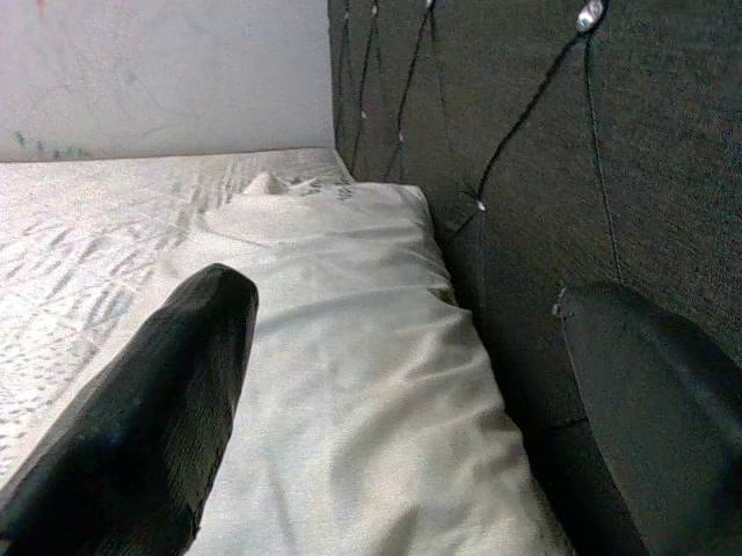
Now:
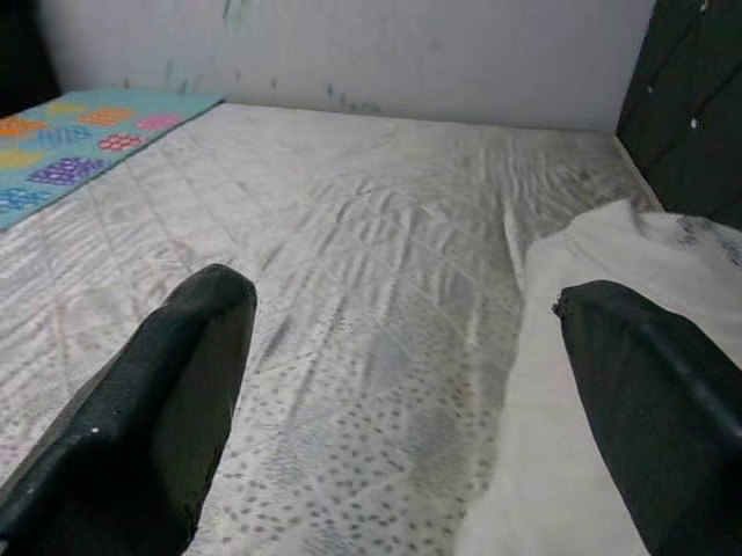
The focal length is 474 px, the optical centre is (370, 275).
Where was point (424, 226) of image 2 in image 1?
[100, 253]
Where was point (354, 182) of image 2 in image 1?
[23, 224]
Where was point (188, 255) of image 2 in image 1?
out of view
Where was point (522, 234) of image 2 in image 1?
hidden
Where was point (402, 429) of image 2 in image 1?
out of view
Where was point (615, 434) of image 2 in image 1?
on the gripper
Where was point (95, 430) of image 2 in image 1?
on the gripper
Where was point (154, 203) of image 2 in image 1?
out of view
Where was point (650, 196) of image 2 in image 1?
hidden
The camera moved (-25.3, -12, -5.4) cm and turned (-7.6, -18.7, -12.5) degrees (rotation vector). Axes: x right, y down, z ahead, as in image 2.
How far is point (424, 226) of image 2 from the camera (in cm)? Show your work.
Match in image 1: (100, 253)
Lens distortion: small
Corrected for the turn = (100, 253) rotated by (7.6, 18.7, 12.5) degrees = (290, 158)
Parallax in x = 290 - 424 = -134 px
Pixels from centre = 290 - 370 = -80 px
Depth = (focal length × move right - pixels from centre × move ahead) / parallax = (474 × (-25.3) - (-80) × (-5.4)) / (-134) = (-11992.2 - 432) / (-134) = -12424.2 / (-134) = 92.7 cm
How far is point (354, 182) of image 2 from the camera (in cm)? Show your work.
Match in image 1: (23, 224)
Lens distortion: small
Corrected for the turn = (23, 224) rotated by (7.6, 18.7, 12.5) degrees = (235, 122)
Parallax in x = 235 - 354 = -119 px
Pixels from centre = 235 - 370 = -135 px
Depth = (focal length × move right - pixels from centre × move ahead) / parallax = (474 × (-25.3) - (-135) × (-5.4)) / (-119) = (-11992.2 - 729) / (-119) = -12721.2 / (-119) = 106.9 cm
